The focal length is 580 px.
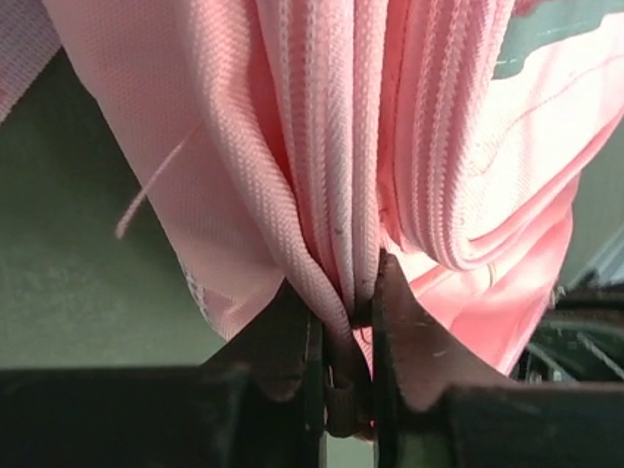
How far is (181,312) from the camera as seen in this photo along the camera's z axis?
8.03 inches

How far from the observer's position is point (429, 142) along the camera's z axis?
4.23 inches

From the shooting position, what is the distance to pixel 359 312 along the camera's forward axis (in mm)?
109

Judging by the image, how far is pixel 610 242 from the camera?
2.258 ft

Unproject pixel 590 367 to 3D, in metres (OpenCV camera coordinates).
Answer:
(0.139, 0.066, 0.281)

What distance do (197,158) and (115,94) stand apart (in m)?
0.019

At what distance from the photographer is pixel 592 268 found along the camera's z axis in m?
0.643

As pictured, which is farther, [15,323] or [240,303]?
[15,323]

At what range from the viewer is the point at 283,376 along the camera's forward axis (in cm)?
7.5

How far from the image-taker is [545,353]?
0.287 m

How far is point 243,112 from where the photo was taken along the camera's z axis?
0.290 ft

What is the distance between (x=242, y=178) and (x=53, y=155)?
0.280 feet

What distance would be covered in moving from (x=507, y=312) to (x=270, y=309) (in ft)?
0.511

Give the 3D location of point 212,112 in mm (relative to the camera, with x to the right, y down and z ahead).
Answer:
(-15, -18, 86)

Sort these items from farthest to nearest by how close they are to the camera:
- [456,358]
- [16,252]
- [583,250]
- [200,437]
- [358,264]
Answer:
[583,250] → [16,252] → [358,264] → [456,358] → [200,437]

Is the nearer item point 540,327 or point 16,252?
point 16,252

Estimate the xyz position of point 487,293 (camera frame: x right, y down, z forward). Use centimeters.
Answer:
(6.9, 2.3, 22.3)

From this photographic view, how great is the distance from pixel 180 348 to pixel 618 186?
61.4cm

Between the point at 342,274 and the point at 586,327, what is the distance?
203 mm

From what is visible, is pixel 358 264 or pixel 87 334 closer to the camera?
pixel 358 264

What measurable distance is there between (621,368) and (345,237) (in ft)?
0.767

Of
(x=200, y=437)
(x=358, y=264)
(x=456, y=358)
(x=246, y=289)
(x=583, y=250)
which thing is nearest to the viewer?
(x=200, y=437)

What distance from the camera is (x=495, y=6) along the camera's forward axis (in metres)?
0.091
